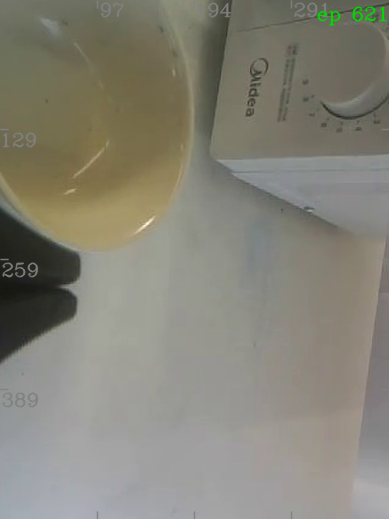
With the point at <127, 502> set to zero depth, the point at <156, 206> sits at -0.07 m.
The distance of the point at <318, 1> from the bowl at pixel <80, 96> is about 0.15 m.
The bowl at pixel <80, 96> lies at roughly 0.31 m from the camera.
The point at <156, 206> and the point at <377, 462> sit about 0.59 m from each other.
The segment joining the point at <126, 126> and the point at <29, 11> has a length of 0.07 m.
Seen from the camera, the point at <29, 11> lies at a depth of 0.29 m.
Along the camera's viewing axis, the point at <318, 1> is 0.35 m out.
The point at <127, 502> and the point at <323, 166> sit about 0.24 m from each other.
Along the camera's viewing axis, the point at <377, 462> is 0.76 m out.
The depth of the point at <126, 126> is 0.32 m.
